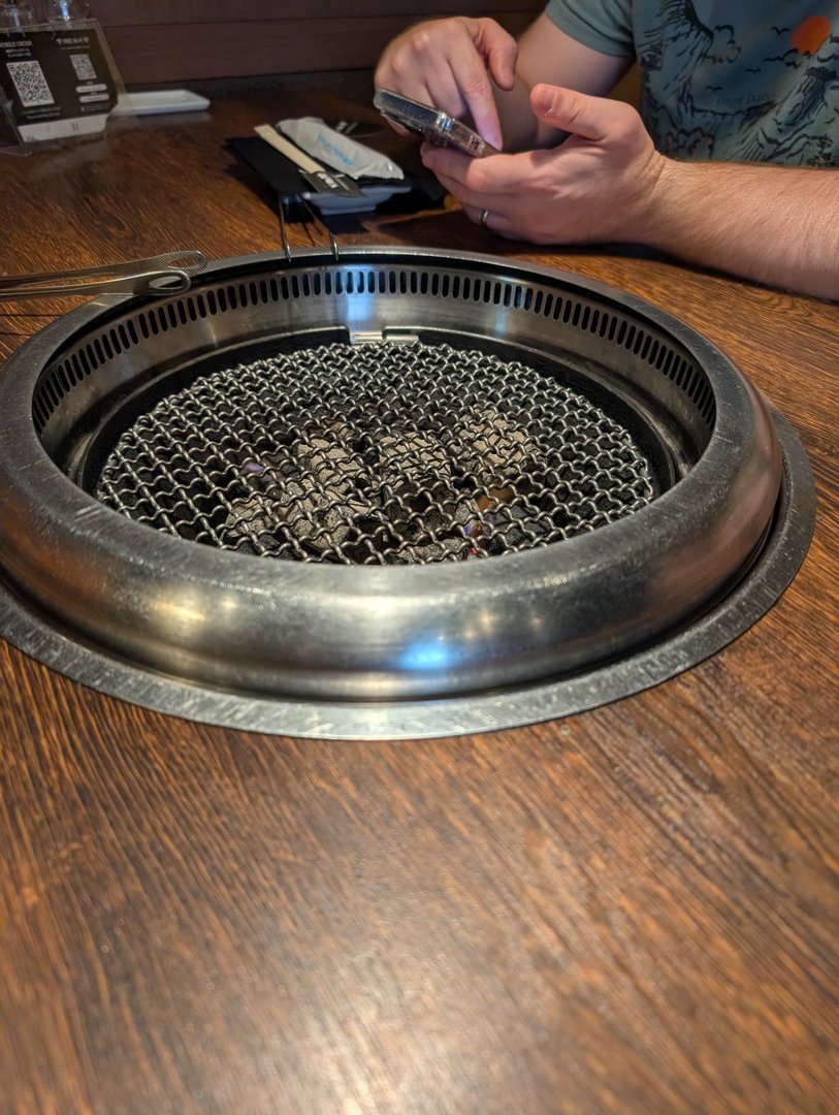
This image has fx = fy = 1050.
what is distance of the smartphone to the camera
Its depth is about 0.778 meters.
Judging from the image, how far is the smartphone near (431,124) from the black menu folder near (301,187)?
Approximately 0.116 meters.
